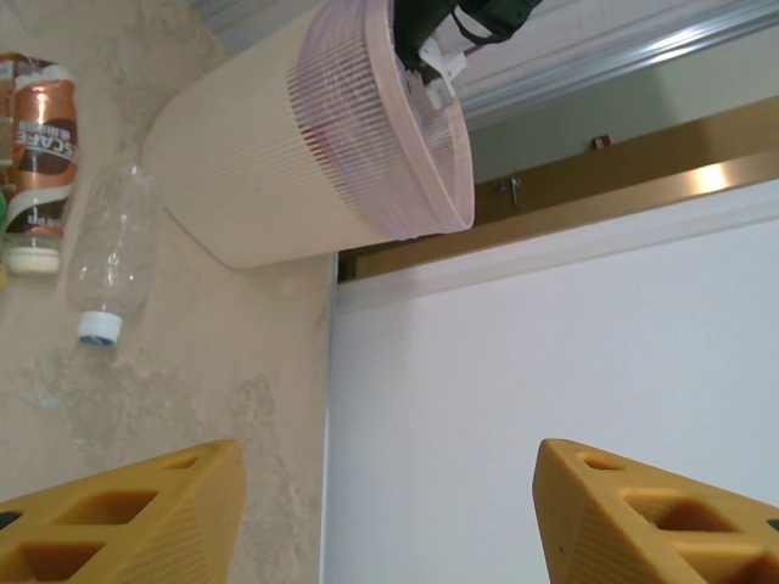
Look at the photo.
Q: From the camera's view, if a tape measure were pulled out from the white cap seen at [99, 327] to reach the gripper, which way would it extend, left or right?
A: right
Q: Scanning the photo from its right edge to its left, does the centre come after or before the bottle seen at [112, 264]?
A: before
